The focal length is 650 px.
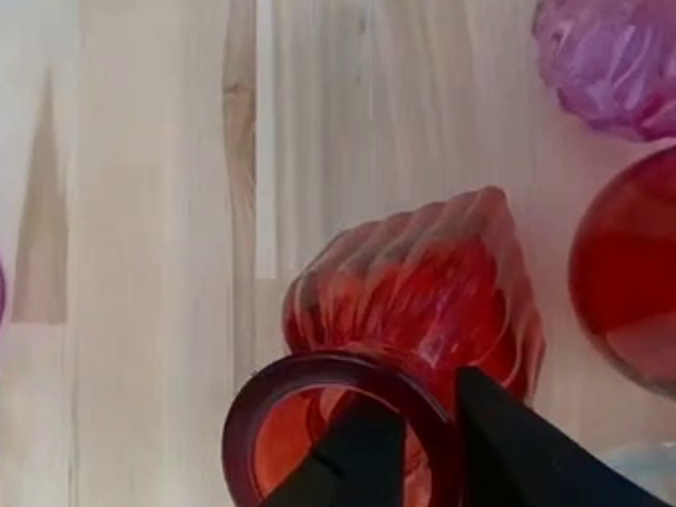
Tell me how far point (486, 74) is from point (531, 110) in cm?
1.9

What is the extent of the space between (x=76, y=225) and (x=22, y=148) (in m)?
0.049

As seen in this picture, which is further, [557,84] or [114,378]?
[114,378]

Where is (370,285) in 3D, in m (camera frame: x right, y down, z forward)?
(0.006, 0.006, 0.117)

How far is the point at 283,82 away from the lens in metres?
0.280

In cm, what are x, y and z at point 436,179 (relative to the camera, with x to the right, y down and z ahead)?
(3.3, -2.4, 21.3)

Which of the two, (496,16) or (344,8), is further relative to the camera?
(344,8)

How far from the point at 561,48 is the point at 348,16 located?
0.133 meters

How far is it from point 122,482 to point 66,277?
0.097 metres

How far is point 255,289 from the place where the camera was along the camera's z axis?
0.907ft

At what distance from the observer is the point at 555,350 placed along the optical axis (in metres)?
0.198

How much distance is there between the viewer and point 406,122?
218 mm

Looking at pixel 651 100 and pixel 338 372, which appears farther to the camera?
pixel 651 100

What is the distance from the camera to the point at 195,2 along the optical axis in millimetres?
295

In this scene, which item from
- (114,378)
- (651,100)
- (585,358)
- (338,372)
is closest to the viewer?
(338,372)

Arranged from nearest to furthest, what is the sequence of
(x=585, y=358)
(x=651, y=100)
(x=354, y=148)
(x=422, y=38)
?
(x=651, y=100) → (x=585, y=358) → (x=422, y=38) → (x=354, y=148)

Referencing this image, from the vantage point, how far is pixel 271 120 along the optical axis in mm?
280

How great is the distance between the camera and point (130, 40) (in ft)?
0.994

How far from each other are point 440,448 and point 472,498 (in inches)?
0.44

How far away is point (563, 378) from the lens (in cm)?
19.7

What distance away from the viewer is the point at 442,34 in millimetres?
216

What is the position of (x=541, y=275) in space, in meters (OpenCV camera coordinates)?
(0.064, 0.007, 0.202)

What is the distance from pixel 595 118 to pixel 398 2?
8.8 centimetres
